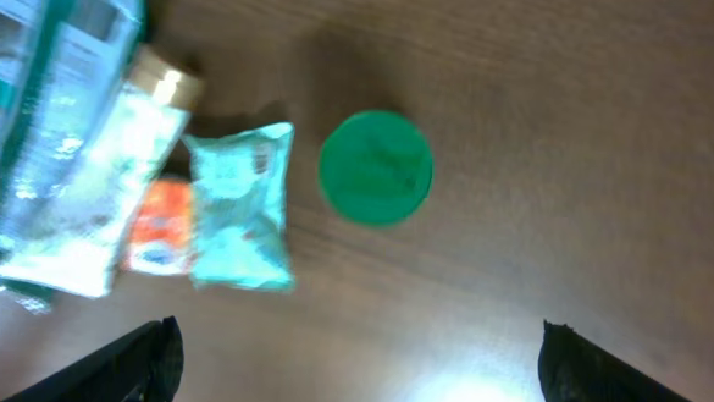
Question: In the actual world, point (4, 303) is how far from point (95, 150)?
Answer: About 18.8 cm apart.

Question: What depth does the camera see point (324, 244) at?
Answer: Depth: 32.0 cm.

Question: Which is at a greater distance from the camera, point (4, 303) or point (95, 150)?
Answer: It would be point (4, 303).

